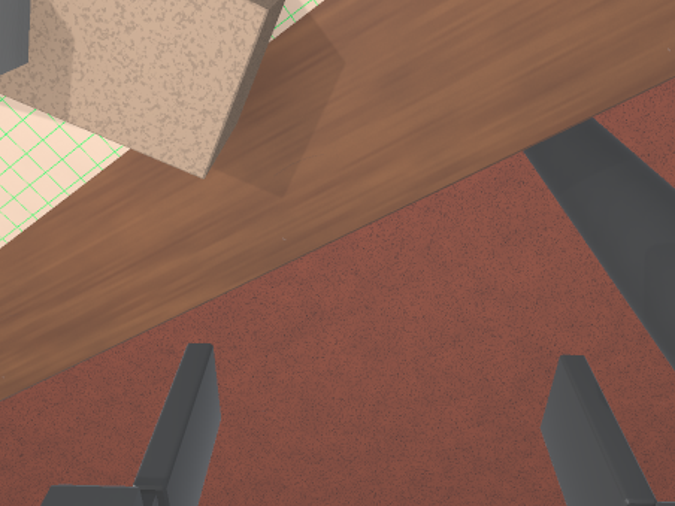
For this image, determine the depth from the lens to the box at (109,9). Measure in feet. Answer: 0.7
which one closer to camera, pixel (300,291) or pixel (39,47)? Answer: pixel (39,47)
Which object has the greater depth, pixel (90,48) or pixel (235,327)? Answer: pixel (235,327)
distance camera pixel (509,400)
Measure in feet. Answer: 4.9
